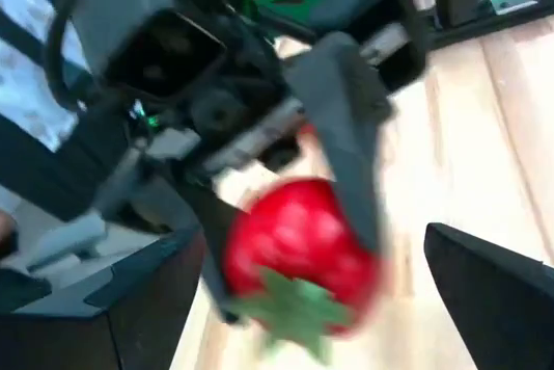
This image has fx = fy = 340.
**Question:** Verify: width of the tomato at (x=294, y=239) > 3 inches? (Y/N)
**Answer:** N

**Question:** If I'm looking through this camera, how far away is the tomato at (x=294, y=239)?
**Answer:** approximately 4.7 inches

